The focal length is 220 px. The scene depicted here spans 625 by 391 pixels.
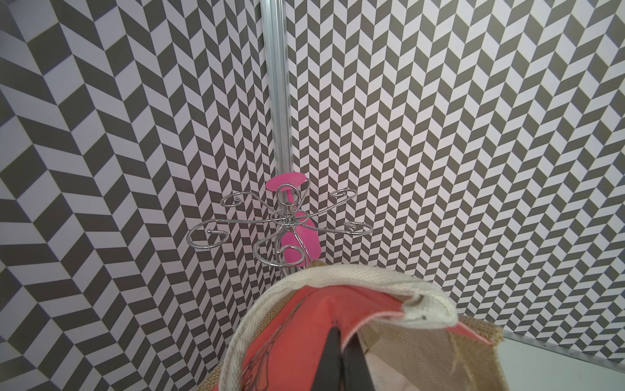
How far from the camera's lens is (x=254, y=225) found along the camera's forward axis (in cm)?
47.8

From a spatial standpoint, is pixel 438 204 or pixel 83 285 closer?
pixel 83 285

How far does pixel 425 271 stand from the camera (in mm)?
540

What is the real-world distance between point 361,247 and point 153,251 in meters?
0.426

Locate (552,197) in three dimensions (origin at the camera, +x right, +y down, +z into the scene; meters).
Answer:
(0.398, -0.022, 0.391)

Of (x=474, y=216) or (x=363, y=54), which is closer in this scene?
(x=363, y=54)

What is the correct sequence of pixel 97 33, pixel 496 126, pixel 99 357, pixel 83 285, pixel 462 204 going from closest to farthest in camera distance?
1. pixel 97 33
2. pixel 83 285
3. pixel 99 357
4. pixel 496 126
5. pixel 462 204

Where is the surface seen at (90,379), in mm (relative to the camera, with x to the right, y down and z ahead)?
(-268, 176, 241)

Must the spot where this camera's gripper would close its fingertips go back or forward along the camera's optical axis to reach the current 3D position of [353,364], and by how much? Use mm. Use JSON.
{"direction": "back", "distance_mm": 29}

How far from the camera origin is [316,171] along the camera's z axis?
0.502 m

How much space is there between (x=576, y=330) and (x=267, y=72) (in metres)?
0.832

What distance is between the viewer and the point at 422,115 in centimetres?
39.6

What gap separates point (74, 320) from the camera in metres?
0.219

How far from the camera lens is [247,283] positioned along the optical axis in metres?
0.496

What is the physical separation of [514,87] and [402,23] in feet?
0.655

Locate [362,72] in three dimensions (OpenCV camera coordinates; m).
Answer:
(0.057, -0.228, 0.387)

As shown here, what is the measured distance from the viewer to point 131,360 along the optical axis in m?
0.280

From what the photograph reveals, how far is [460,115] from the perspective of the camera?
1.248 ft

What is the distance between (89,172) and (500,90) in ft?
1.782

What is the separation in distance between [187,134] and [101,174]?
0.104 m

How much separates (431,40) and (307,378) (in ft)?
1.439

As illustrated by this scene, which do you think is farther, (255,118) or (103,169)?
(255,118)

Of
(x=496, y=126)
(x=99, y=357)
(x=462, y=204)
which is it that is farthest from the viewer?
(x=462, y=204)

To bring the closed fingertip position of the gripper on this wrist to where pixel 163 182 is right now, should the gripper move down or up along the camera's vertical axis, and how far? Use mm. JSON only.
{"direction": "up", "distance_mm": 81}

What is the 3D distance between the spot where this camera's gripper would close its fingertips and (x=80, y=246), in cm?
27.2

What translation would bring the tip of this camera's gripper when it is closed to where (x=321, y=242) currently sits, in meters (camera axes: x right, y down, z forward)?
(-0.023, 0.038, 0.510)

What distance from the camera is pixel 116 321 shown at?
0.837 ft
